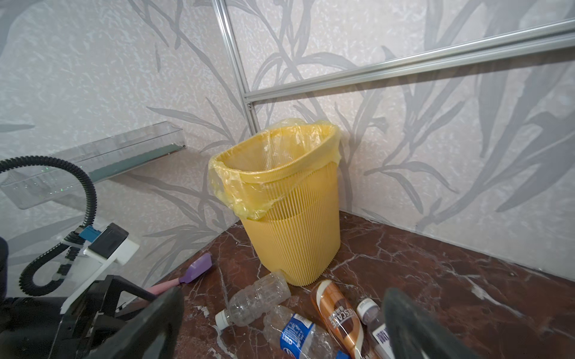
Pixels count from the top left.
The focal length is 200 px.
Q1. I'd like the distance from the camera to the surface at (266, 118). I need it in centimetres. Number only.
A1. 79

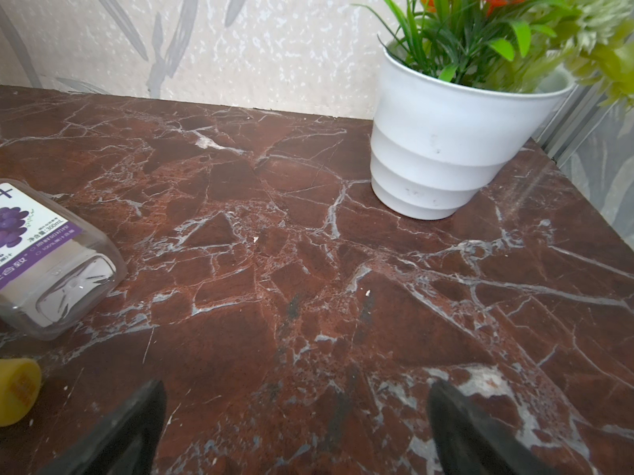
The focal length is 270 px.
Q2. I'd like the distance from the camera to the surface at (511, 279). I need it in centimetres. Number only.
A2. 23

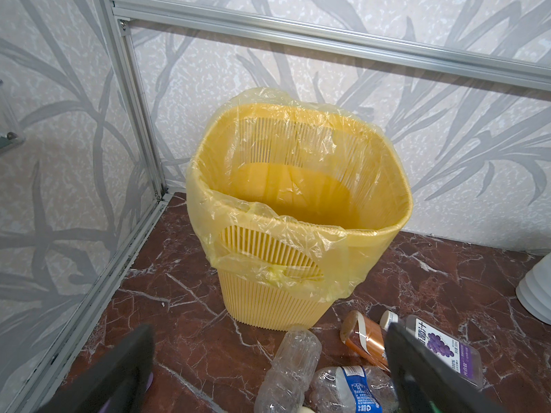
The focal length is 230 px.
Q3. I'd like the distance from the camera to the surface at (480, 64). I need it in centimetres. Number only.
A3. 39

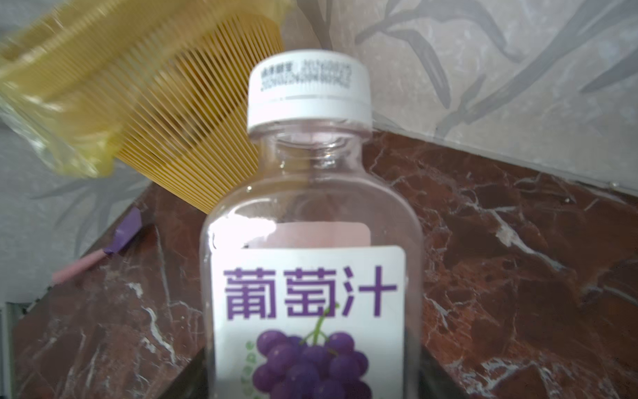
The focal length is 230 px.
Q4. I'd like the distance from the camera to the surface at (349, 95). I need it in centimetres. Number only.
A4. 7

